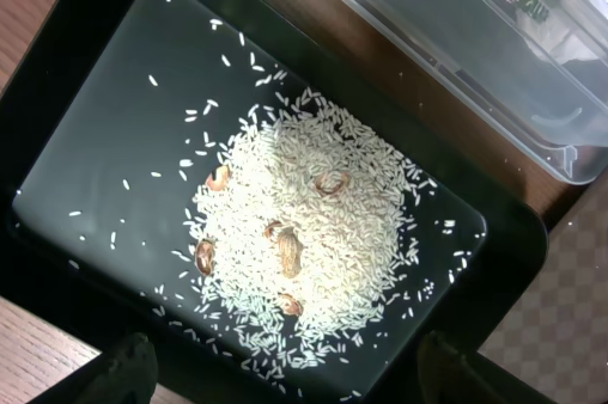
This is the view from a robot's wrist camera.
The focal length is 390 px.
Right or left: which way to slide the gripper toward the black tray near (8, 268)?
Left
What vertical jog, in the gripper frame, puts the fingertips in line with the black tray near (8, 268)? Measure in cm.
Down by 4.2 cm
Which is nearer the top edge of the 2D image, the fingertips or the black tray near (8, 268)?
The black tray near (8, 268)
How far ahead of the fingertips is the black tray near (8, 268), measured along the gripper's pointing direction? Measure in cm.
9.9 cm
